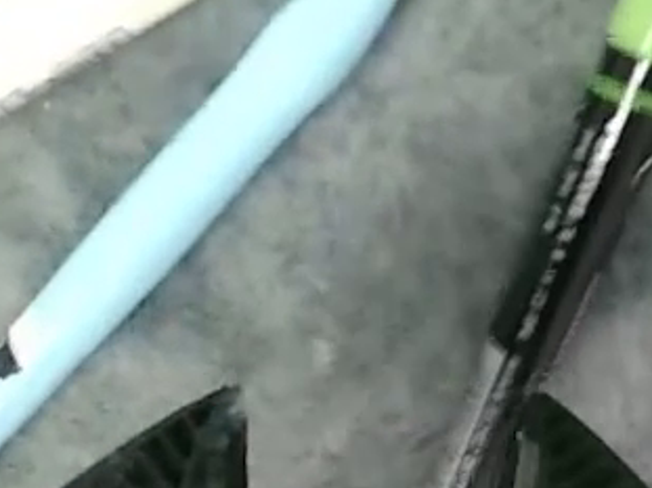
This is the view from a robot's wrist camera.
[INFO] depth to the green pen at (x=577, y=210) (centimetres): 11.7
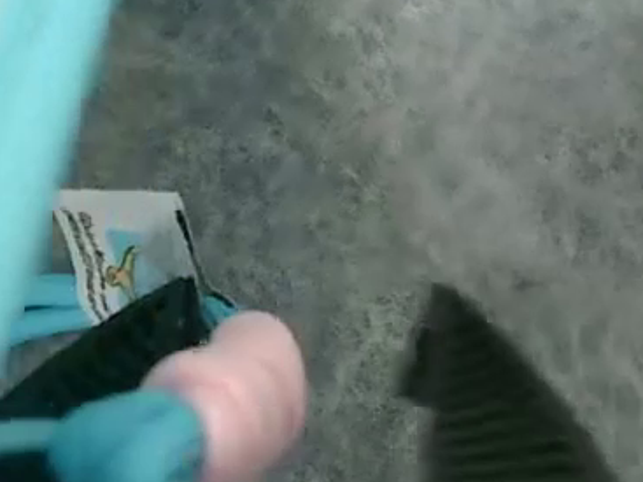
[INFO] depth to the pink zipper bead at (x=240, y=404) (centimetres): 10.1
